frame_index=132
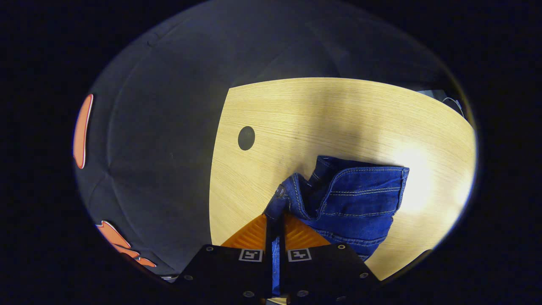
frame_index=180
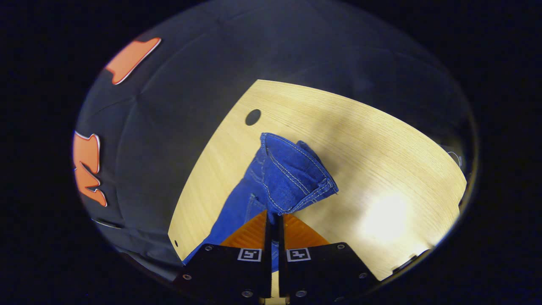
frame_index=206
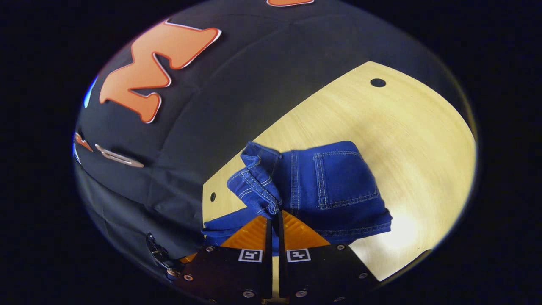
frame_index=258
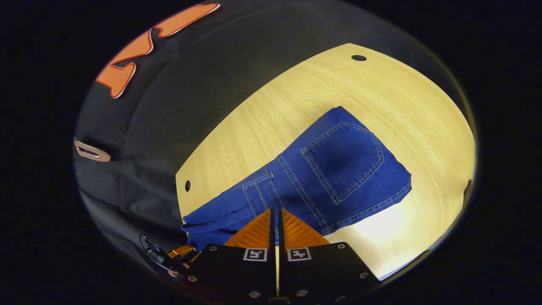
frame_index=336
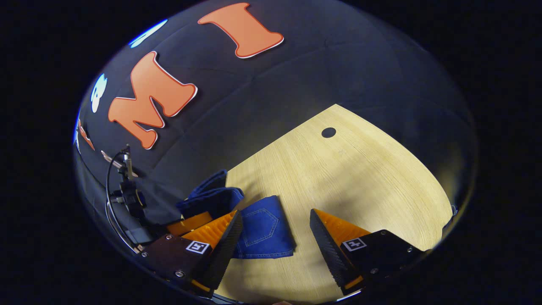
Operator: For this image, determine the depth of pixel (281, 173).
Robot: Roughly 17.6 in from the viewpoint.
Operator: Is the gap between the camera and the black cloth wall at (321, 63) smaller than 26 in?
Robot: Yes
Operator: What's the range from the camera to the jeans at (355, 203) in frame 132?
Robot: Its depth is about 5.2 in.
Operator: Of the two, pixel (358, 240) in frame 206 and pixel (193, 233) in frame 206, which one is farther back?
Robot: Pixel (193, 233) in frame 206 is farther.
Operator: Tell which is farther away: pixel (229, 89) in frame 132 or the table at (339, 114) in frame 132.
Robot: The more distant is pixel (229, 89) in frame 132.
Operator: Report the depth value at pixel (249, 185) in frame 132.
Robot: 10.6 in from the camera.
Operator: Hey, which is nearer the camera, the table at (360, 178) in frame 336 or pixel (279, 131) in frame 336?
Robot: It's the table at (360, 178) in frame 336.
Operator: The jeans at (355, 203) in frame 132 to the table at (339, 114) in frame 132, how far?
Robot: That's roughly 5.3 in.
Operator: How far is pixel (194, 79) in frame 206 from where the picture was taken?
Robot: 9.5 in or so.
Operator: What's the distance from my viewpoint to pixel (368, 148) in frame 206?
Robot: Around 9.4 in.
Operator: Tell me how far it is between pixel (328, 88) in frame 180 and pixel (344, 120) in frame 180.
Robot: About 14.8 in.
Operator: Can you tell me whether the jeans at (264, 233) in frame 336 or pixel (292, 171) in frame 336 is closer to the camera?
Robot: The nearer one is the jeans at (264, 233) in frame 336.
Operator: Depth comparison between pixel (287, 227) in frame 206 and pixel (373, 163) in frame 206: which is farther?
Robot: I think pixel (373, 163) in frame 206.
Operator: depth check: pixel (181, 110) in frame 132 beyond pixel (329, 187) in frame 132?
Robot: Yes
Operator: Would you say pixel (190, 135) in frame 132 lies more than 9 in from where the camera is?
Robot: Yes
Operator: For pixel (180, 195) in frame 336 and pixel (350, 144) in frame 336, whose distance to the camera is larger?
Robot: The farther one is pixel (180, 195) in frame 336.
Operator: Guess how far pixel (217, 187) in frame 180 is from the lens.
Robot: Approximately 13.0 in.
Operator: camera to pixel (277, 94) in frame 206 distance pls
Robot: 15.0 in or so.
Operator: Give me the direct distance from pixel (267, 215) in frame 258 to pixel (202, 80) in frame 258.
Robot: Looks like 14.8 in.
